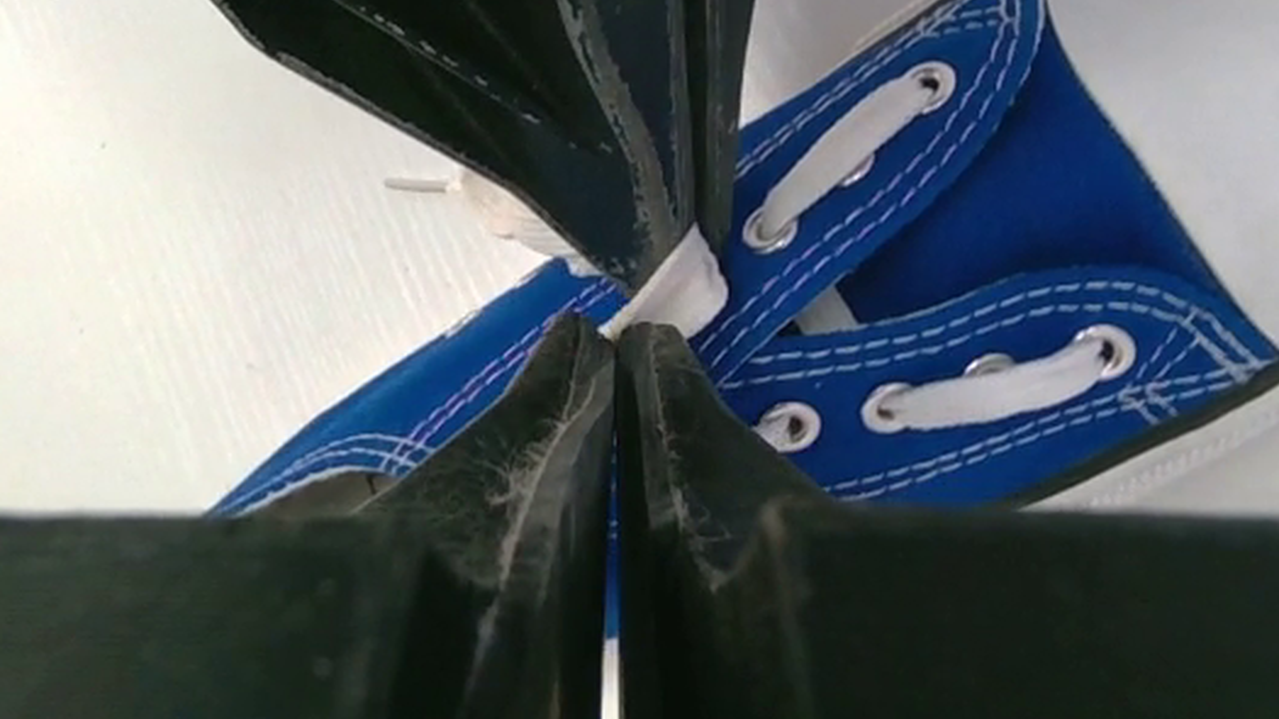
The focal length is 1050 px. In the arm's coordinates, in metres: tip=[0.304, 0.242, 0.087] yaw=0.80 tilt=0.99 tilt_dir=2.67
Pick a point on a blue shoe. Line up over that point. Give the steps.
Blue shoe: at (1116, 184)
Going straight down, the gripper lands at: (615, 344)
Offset right in the picture: about 0.065 m
Offset up in the picture: about 0.023 m
Picture right, in the arm's axes = (cos(yaw), sin(yaw)) = (cos(0.80), sin(0.80)) = (0.697, 0.717)
Picture up, in the arm's axes = (-sin(yaw), cos(yaw)) = (-0.717, 0.697)
Move = offset right * picture right + offset up * picture up = 0.065 * (0.697, 0.717) + 0.023 * (-0.717, 0.697) = (0.029, 0.063) m
Target = tip + move = (0.304, 0.242) + (0.029, 0.063) = (0.333, 0.305) m
Length of the move = sqrt(0.029^2 + 0.063^2) = 0.069 m
Already lined up (within 0.02 m)? 0.069 >= 0.02, so no
